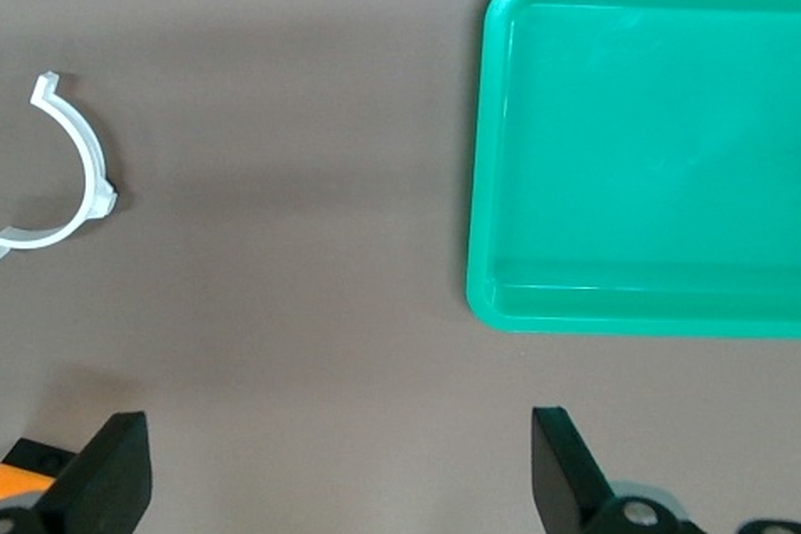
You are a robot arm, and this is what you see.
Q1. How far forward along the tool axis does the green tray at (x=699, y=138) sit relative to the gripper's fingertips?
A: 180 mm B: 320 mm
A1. B: 320 mm

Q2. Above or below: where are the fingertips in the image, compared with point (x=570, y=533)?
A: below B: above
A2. B: above

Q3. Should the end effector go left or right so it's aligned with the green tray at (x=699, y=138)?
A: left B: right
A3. B: right

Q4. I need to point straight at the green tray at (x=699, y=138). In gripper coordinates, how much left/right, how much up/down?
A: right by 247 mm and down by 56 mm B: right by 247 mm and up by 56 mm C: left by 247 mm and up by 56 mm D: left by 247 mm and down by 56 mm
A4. B: right by 247 mm and up by 56 mm

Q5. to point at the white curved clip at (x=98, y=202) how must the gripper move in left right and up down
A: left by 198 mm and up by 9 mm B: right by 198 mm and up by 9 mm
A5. A: left by 198 mm and up by 9 mm

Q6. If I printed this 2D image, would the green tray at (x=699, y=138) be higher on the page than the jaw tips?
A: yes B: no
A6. A: yes

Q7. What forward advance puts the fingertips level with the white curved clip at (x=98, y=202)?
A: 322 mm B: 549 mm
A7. A: 322 mm

